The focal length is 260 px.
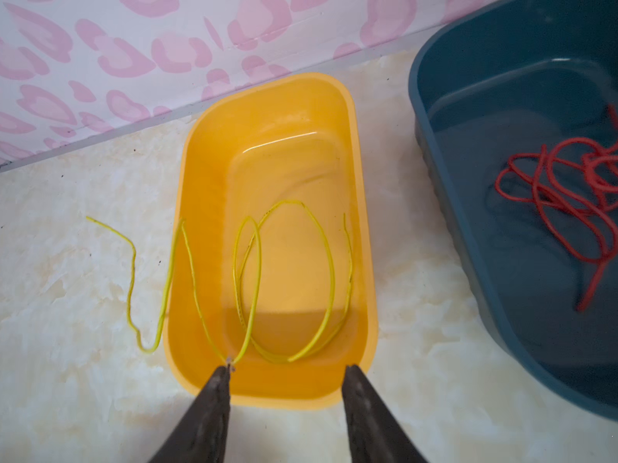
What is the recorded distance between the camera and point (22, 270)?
35.7cm

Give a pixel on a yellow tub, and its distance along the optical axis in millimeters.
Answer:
[269, 392], 174 millimeters

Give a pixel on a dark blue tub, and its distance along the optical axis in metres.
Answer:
(438,168), 0.177 metres

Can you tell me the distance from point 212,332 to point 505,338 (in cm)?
21.5

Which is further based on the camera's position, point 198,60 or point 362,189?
point 198,60

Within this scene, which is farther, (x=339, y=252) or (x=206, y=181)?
(x=206, y=181)

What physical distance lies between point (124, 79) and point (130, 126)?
0.077 metres

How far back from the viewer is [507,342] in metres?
0.145

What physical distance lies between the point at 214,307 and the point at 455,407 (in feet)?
0.686

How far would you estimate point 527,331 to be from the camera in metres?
0.196

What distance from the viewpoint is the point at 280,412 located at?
22.1 centimetres

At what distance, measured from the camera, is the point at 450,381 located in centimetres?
20.1

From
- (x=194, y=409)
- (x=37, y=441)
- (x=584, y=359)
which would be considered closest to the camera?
(x=194, y=409)

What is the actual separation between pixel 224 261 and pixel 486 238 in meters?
0.234

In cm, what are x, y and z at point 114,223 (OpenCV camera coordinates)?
(-26.8, -1.1, 33.3)

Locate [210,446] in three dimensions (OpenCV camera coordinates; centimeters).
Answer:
(-2.8, 5.7, 7.0)

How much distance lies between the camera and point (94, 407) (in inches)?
10.46

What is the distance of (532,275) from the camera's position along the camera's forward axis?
0.204 metres

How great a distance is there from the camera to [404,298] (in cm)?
22.3
